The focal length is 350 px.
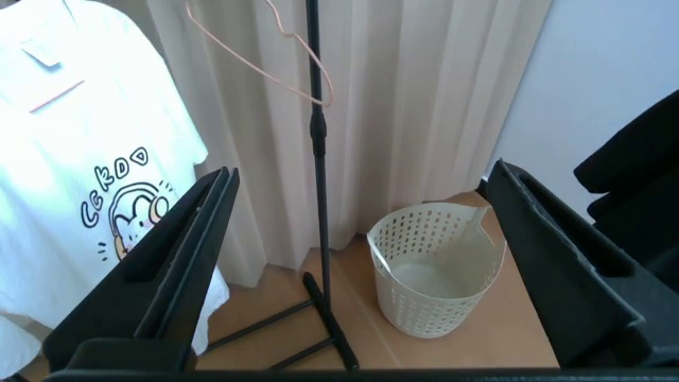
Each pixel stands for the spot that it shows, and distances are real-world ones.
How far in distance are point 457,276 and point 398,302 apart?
1.149 ft

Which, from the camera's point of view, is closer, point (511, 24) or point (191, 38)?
point (191, 38)

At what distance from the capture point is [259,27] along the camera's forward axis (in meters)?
0.727

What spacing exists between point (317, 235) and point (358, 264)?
0.716 ft

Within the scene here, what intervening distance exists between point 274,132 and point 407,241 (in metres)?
0.694

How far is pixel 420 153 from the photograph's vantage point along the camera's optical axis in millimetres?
1322

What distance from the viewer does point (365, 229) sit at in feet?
4.917

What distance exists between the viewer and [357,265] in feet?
4.718

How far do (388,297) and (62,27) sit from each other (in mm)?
1000

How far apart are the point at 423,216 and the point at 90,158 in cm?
101.7

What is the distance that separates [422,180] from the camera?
57.28 inches

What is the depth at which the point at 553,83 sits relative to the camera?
1.213 m

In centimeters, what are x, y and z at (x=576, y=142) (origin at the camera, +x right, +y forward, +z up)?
(83.8, 120.5, 17.2)

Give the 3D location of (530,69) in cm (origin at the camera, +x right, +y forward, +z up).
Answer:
(71.4, 126.9, 45.1)

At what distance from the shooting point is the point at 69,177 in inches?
18.77

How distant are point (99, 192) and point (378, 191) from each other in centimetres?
95.0

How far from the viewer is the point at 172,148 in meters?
0.684

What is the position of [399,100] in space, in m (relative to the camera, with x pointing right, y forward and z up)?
(0.193, 1.076, 0.284)

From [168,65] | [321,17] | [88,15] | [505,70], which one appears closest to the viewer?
[88,15]

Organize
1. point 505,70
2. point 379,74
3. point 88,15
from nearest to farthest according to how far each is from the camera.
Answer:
point 88,15, point 379,74, point 505,70

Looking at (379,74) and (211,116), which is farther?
(379,74)

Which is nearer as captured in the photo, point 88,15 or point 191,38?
point 88,15

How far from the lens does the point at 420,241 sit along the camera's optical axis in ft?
4.379
